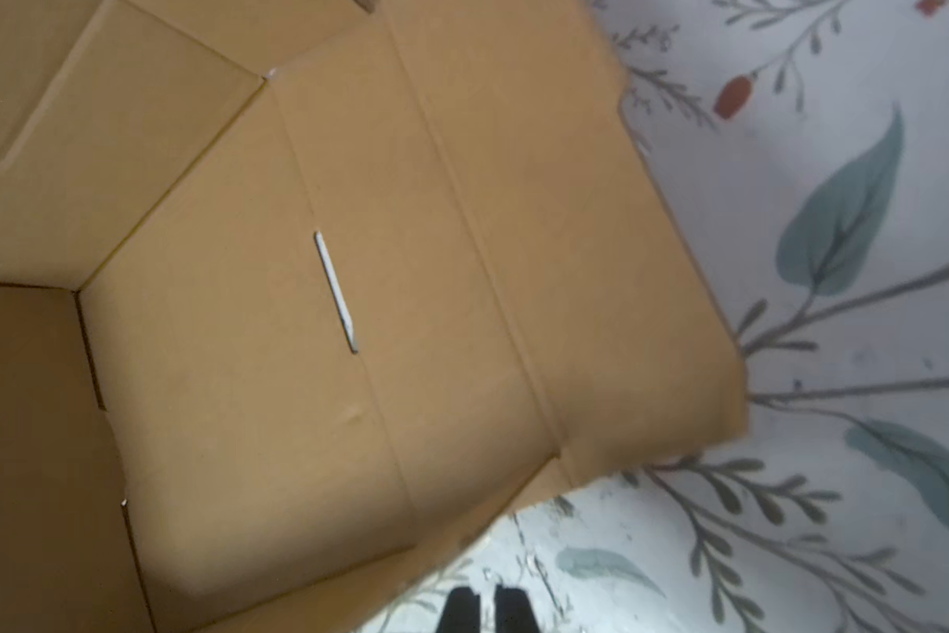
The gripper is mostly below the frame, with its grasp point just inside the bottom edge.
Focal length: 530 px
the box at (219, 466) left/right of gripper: Left.
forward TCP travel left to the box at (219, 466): 8 cm.
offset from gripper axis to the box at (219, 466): Left 10 cm and down 4 cm.
